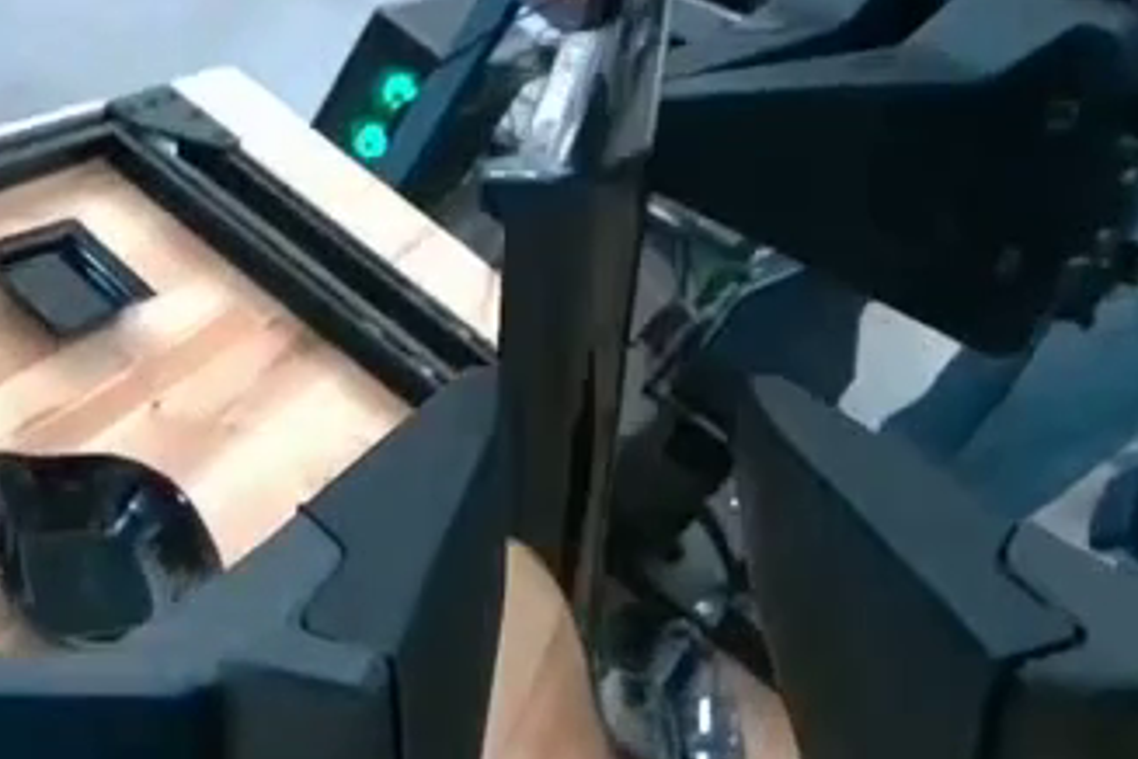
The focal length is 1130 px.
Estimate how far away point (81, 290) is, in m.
0.54
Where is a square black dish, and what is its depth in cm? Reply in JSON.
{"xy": [71, 283], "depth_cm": 54.4}
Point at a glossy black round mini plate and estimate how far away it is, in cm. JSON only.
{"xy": [102, 555], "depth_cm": 42.4}
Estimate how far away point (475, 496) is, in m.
0.08
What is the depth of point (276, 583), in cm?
6.4
